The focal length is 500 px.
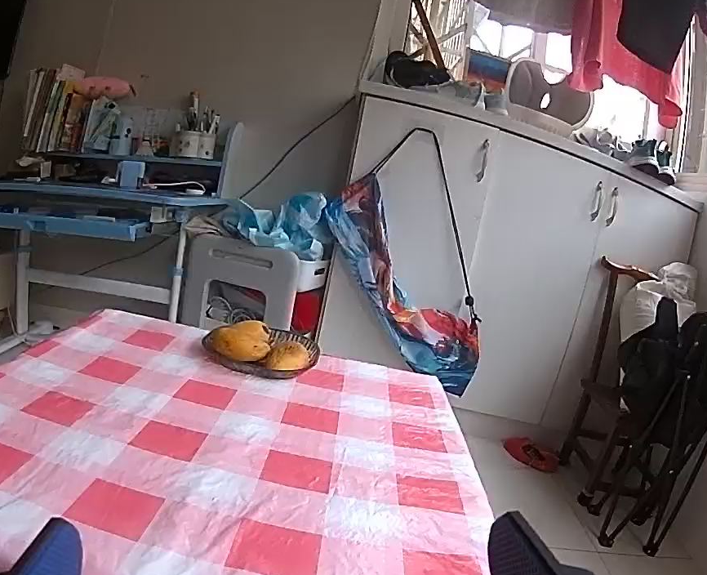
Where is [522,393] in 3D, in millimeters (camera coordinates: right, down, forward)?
(562, 325, 1561)

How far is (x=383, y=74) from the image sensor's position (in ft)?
5.540

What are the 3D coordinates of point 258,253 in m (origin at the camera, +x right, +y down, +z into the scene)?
(-0.262, -0.098, 1.390)

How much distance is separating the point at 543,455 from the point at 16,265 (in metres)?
1.894

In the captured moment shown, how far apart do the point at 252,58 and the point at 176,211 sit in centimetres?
66.4

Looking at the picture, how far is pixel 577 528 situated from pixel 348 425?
3.352ft

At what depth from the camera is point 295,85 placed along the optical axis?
1601 mm

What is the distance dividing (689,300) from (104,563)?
157.6 cm

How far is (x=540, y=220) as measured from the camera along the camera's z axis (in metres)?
1.469

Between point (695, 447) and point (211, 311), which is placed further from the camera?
point (211, 311)

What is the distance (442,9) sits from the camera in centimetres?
177.5

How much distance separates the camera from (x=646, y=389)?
3.540 feet

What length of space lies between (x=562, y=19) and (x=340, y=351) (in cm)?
131.3

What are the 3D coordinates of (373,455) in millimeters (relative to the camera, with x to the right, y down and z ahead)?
(21, 155, 451)

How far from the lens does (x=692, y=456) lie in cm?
114.5

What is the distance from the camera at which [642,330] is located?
1.194 m

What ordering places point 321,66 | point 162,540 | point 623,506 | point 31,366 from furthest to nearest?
point 321,66 → point 623,506 → point 31,366 → point 162,540

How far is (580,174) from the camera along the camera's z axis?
144.7cm

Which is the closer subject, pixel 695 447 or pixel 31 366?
pixel 31 366

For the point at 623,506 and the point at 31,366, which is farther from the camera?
the point at 623,506

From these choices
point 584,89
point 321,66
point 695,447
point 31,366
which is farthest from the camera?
point 321,66

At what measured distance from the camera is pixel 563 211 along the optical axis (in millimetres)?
1467

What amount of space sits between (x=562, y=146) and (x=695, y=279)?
62.8cm
